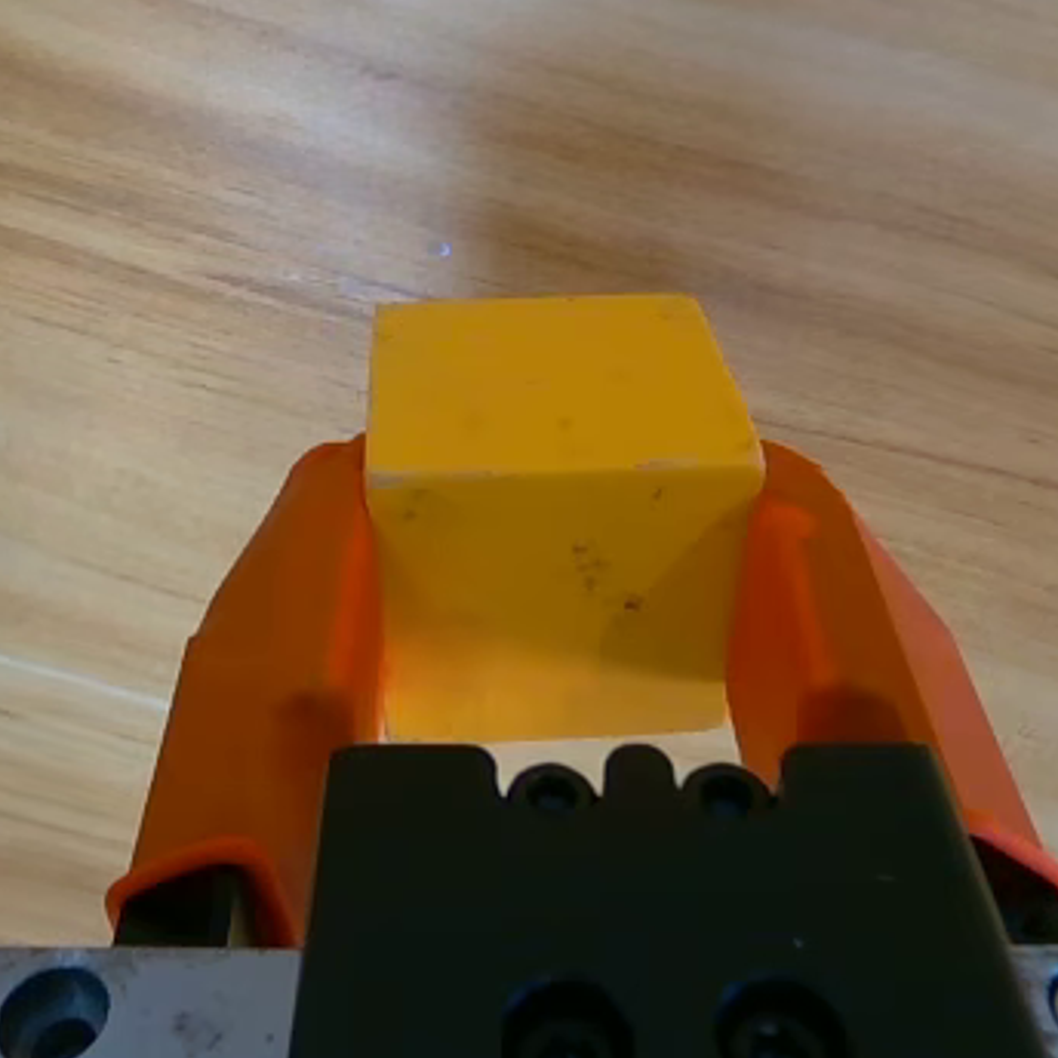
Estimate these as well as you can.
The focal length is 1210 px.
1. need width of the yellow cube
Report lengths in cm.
3.9
